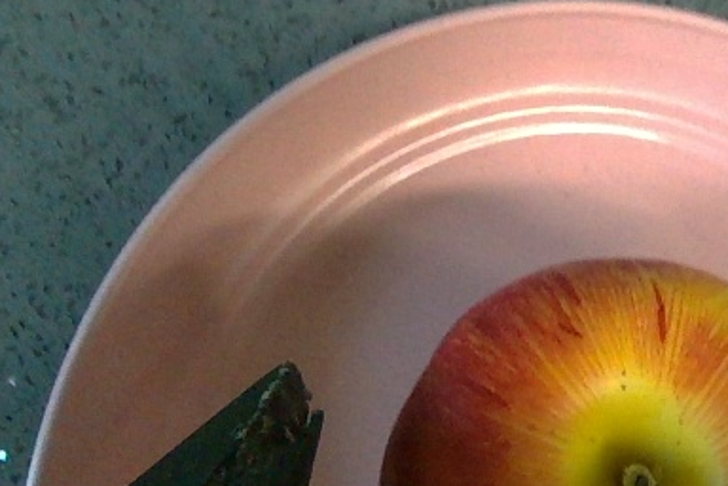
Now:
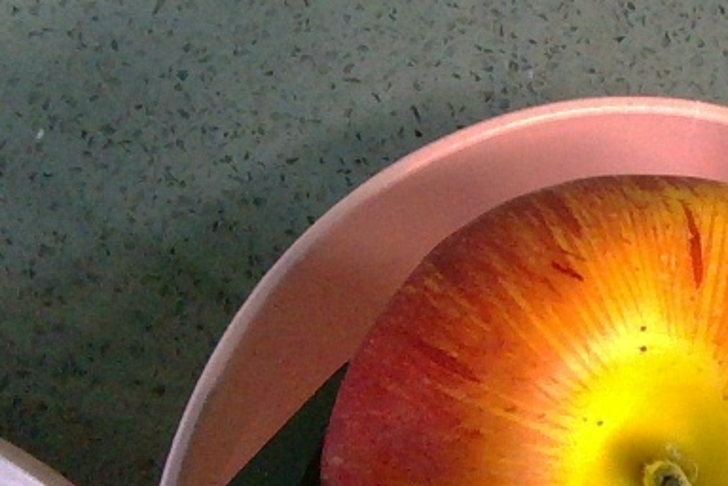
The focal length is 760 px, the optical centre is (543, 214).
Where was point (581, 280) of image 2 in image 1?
moved
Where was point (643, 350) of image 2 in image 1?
moved
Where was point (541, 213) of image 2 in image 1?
moved
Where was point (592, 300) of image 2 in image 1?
moved
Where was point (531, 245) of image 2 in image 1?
moved
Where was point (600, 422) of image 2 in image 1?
moved
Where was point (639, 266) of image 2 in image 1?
moved
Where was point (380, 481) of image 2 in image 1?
on the gripper
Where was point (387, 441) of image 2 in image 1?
on the gripper
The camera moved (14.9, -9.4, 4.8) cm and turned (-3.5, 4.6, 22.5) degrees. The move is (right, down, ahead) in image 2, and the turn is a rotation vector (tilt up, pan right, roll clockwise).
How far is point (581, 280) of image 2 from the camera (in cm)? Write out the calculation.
Same point in image 1: it moved, so can't triangulate
Depth by eye ≈ 7.1 cm
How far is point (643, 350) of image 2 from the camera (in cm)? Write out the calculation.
Same point in image 1: it moved, so can't triangulate
Depth by eye ≈ 7.0 cm
